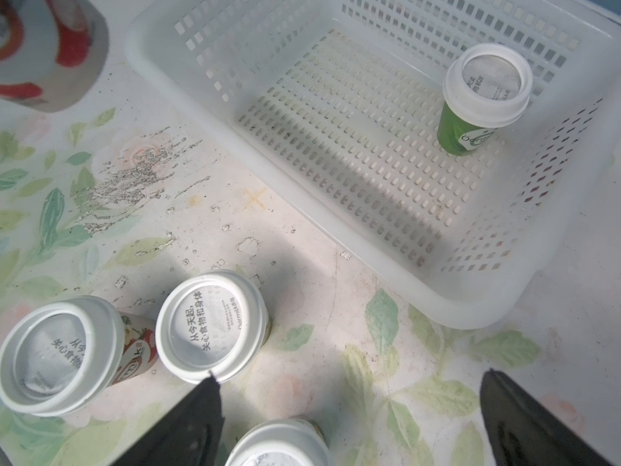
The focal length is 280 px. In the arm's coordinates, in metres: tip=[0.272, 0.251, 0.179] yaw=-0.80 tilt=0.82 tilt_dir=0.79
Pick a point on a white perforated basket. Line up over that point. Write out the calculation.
White perforated basket: pixel (615, 111)
Spot straight below the gripper: (349, 354)
Gap right in the image ≈ 0.188 m
Gap up in the image ≈ 0.156 m
Image right, in the arm's axes = (cos(yaw), sin(yaw)) = (cos(-0.80), sin(-0.80)) = (0.697, -0.717)
Image up, in the arm's axes = (-sin(yaw), cos(yaw)) = (0.717, 0.697)
Move = gap right × image right + gap up × image up = 0.188 × (0.697, -0.717) + 0.156 × (0.717, 0.697) = (0.243, -0.026) m
Goal = tip + move = (0.272, 0.251) + (0.243, -0.026) = (0.515, 0.225) m
Length of the move = √(0.243² + (-0.026)²) = 0.244 m
Lined up before the move (within 0.02 m)? 0.244 ≥ 0.02, so no
